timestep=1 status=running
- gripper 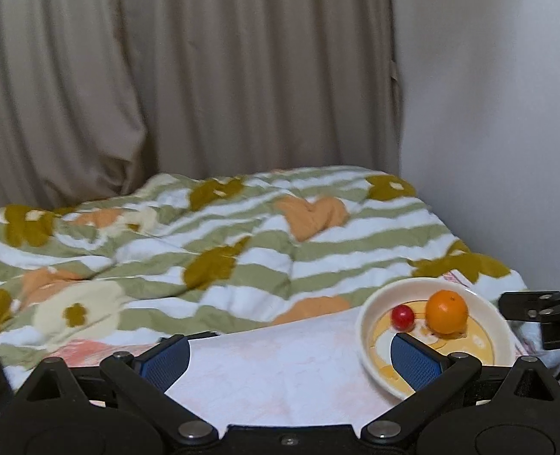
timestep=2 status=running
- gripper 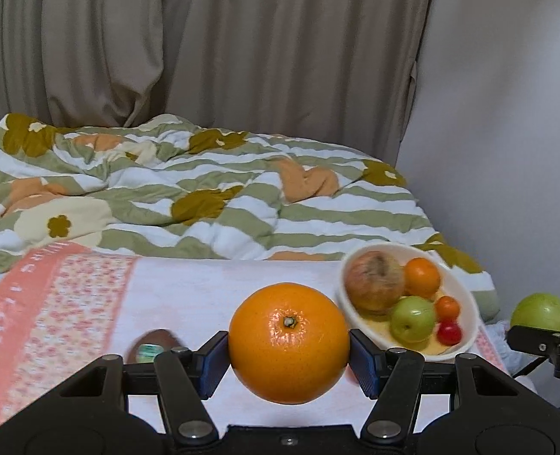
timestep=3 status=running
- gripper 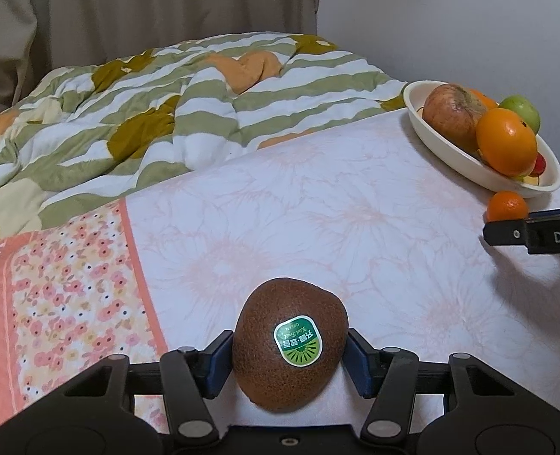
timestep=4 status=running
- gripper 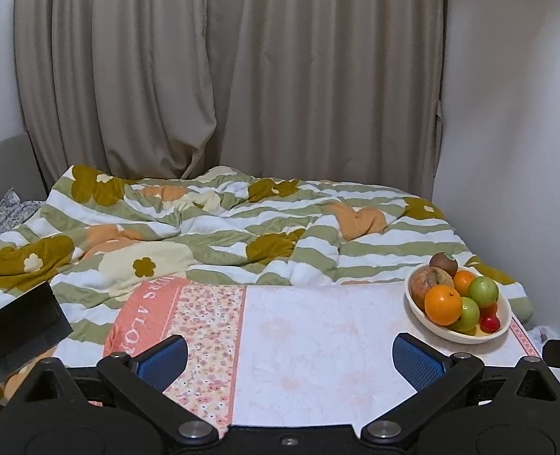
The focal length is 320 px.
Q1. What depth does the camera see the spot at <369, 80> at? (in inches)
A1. 53.8 in

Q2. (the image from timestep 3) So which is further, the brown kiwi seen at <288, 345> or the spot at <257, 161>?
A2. the spot at <257, 161>

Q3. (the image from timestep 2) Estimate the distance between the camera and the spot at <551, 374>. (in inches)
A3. 20.8 in

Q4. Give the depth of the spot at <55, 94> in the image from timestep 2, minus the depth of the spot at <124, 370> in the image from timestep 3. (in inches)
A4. 38.4 in

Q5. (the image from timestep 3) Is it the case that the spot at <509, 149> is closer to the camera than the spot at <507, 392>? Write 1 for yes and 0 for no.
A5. 0

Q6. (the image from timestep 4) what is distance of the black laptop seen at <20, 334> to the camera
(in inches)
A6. 23.5 in

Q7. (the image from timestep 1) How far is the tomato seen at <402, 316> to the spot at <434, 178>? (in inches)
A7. 37.4 in

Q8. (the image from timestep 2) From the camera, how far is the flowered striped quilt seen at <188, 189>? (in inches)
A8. 35.8 in

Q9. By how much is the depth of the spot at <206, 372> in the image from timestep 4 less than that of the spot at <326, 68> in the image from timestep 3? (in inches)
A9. 17.8 in

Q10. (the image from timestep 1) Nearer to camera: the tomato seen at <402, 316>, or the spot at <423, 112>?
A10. the tomato seen at <402, 316>

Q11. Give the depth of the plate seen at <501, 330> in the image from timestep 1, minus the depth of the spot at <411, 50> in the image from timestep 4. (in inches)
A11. -37.6 in

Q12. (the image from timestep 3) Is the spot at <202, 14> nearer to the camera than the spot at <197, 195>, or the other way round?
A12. the spot at <197, 195>

